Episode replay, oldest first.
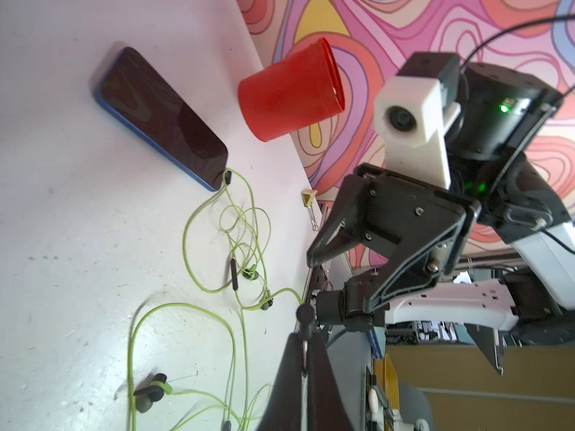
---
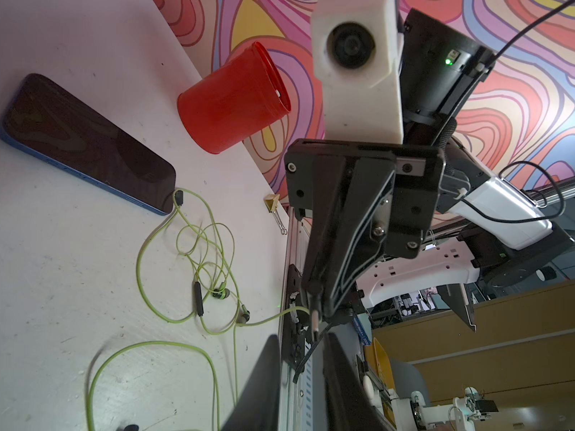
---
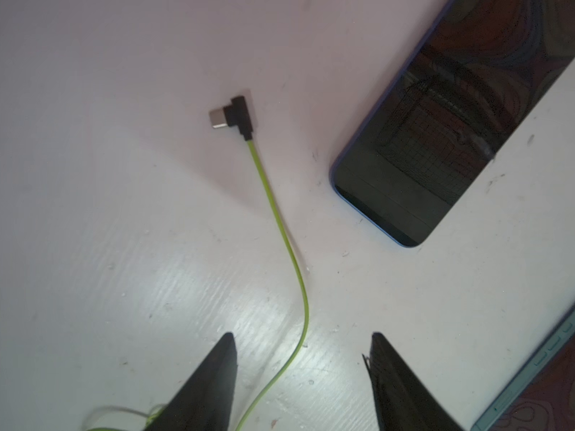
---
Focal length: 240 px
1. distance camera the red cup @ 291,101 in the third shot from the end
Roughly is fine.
Around 37 cm.
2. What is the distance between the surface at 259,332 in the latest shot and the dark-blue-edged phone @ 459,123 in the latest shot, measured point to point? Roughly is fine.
approx 16 cm
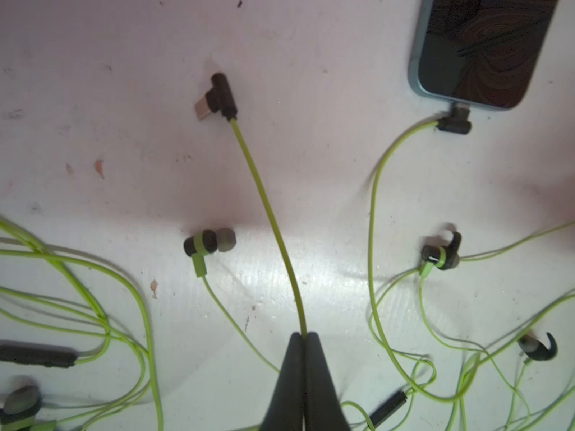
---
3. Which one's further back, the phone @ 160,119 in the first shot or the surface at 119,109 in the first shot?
I'd go with the phone @ 160,119 in the first shot.
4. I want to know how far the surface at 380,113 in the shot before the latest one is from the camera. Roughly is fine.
12 cm or so.
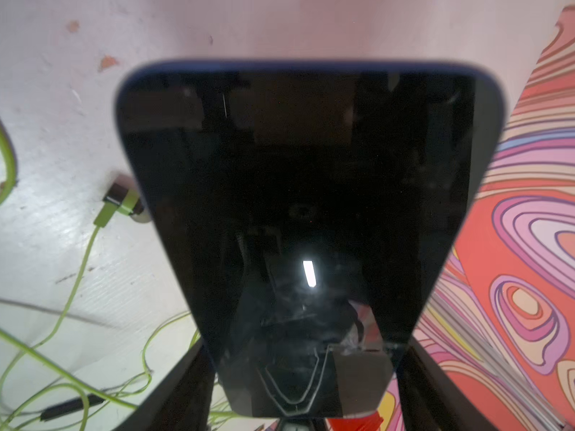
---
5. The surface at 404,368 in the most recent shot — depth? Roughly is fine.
9 cm from the camera.
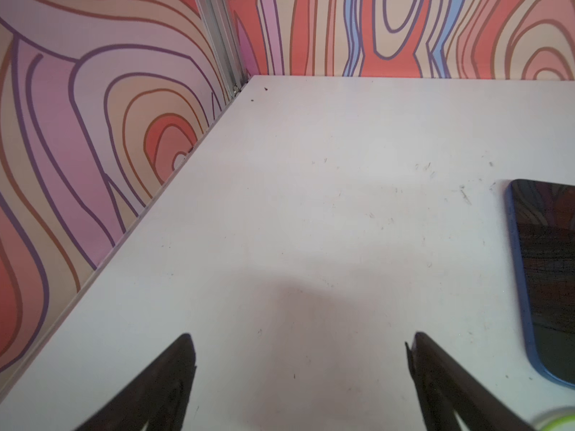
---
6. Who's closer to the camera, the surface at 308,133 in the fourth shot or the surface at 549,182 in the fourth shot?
The surface at 308,133 in the fourth shot, I think.
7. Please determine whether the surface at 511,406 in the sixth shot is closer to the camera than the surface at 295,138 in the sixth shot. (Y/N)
Y.
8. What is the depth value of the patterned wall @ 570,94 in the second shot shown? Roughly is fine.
That's 50 cm.
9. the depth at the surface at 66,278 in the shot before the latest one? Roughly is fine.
About 14 cm.
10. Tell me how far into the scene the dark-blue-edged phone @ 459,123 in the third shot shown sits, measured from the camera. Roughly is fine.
Close to 12 cm.
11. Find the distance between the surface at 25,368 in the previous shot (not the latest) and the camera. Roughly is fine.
The surface at 25,368 in the previous shot (not the latest) sits about 16 cm away.
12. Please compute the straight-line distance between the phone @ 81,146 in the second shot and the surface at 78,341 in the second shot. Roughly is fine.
Around 16 cm.
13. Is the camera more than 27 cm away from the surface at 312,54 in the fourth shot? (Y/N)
N.
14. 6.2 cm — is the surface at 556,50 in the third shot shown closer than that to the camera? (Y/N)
N.
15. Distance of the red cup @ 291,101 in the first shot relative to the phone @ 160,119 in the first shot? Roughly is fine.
Straight line: 19 cm.
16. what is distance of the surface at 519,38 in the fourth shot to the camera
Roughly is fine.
I'd say 12 cm.
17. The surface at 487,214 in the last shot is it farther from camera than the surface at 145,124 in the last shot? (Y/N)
N.
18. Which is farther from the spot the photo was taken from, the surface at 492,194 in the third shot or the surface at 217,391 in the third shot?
It's the surface at 492,194 in the third shot.
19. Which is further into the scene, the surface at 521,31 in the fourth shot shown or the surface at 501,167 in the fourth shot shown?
That would be the surface at 501,167 in the fourth shot shown.
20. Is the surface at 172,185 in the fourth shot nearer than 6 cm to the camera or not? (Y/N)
N.
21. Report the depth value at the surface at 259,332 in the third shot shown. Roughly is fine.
Roughly 16 cm from the viewpoint.
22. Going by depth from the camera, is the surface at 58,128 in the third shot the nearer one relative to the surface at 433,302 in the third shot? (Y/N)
Y.
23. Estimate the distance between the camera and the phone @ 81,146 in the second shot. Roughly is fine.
Around 23 cm.
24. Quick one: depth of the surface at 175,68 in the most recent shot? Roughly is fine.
Roughly 35 cm.
